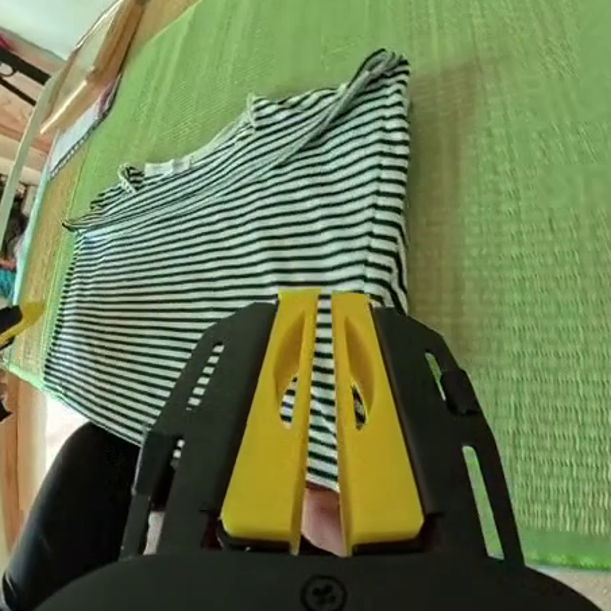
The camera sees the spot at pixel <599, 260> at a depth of 19.1 cm.
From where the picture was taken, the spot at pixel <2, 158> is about 175.9 cm away.
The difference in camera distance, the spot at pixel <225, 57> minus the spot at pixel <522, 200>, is 26.3 cm.
